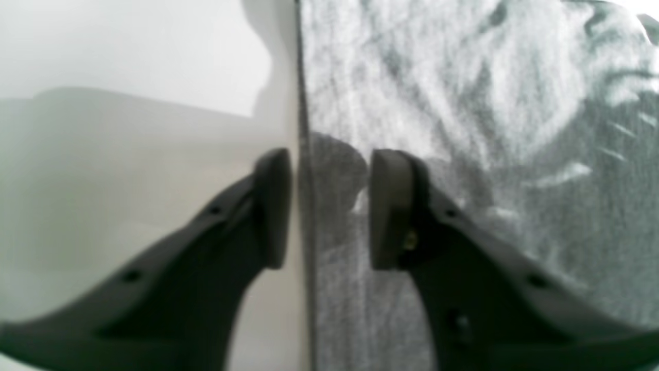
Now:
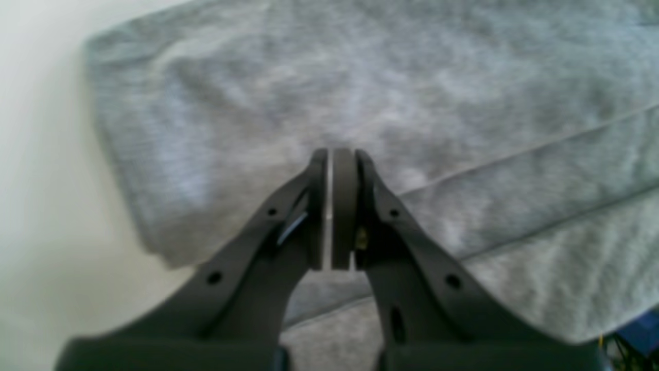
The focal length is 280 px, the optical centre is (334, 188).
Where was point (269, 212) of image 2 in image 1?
on the gripper
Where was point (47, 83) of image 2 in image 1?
out of view
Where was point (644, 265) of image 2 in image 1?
out of view
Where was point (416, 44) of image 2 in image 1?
out of view
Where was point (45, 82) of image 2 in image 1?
out of view
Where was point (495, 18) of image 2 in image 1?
out of view
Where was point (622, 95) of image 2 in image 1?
out of view
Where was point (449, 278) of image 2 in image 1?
on the gripper
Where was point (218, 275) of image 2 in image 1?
on the gripper
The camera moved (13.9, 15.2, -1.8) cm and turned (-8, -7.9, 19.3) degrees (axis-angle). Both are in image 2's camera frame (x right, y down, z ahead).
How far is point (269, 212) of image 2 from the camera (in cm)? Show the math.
Same point in image 1: it moves with the camera, so can't triangulate
Depth by eye: about 8.4 cm
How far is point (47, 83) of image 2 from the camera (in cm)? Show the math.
Same point in image 1: out of view, so can't triangulate
Depth by eye: about 14.7 cm
